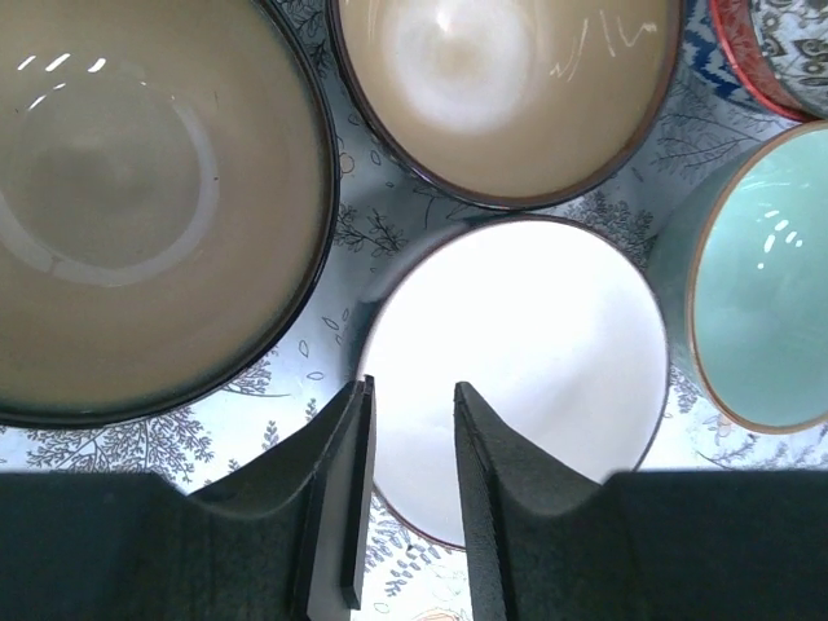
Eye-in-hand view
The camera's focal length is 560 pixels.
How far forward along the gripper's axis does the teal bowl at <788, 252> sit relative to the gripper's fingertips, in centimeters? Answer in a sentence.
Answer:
The teal bowl at <788, 252> lies ahead of the gripper tips, along the gripper axis, by 9.5 cm.
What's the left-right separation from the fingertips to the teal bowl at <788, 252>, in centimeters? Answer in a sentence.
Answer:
With respect to the gripper tips, the lateral displacement of the teal bowl at <788, 252> is 16.3 cm right.
